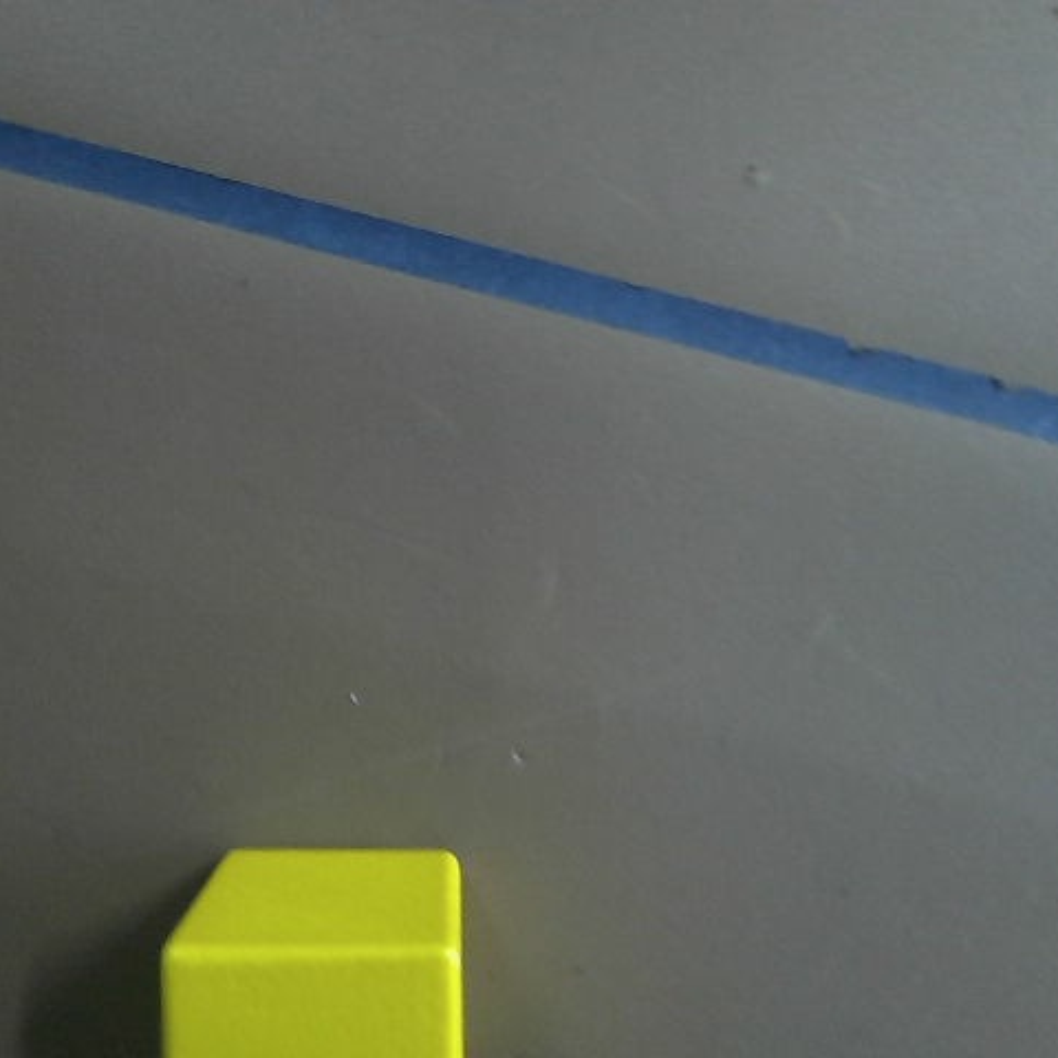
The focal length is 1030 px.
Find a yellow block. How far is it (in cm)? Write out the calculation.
Pixel: (311, 953)
Opposite edges: (164, 953), (459, 953)
Apparent size = 459 - 164 = 295 px
Real size ≈ 4.8 cm
Distance = focal length · real size / apparent size = 1030 · 4.8 / 295 = 16.8 cm
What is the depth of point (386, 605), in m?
0.22
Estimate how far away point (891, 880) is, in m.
0.21
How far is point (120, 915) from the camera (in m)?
0.22
